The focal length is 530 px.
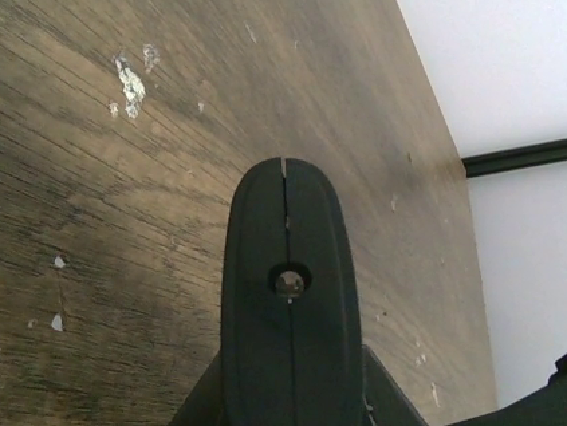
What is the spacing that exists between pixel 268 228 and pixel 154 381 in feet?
0.25

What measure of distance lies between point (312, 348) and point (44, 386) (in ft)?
0.21

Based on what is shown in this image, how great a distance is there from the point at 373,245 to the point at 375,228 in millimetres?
17

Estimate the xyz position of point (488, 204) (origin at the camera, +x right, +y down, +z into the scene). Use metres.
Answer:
(0.360, -0.016, 0.914)

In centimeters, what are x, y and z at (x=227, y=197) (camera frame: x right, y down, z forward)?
(-1.8, -0.5, 17.2)

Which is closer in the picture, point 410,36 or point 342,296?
point 342,296

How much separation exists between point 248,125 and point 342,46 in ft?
0.53

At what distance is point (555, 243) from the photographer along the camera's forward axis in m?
0.84

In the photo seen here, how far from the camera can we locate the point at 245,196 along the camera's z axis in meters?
0.07

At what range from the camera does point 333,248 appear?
0.07m

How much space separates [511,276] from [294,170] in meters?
0.86

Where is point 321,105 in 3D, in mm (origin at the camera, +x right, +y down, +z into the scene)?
(20, -57, 274)

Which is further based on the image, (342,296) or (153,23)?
(153,23)

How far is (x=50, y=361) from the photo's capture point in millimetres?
102

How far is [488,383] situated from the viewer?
683mm

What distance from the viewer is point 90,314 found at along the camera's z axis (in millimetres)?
113

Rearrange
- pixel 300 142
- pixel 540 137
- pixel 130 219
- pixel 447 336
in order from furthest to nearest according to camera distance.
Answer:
pixel 540 137, pixel 447 336, pixel 300 142, pixel 130 219

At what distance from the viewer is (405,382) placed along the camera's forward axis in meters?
0.33

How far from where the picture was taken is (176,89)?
0.508ft

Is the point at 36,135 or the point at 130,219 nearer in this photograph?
the point at 36,135

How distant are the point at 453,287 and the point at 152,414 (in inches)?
19.18

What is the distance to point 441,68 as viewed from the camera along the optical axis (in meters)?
0.73

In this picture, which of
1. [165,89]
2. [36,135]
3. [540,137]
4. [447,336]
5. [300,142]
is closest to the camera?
[36,135]
